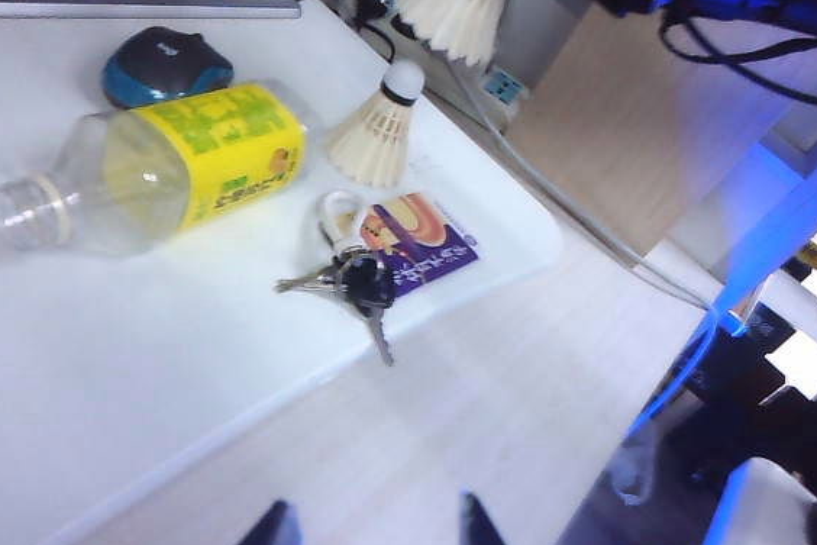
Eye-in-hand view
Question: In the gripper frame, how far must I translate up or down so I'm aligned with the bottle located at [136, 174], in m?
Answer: down by 0.034 m

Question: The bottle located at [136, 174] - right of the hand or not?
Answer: no

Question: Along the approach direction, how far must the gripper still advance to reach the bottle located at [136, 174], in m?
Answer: 0.212 m

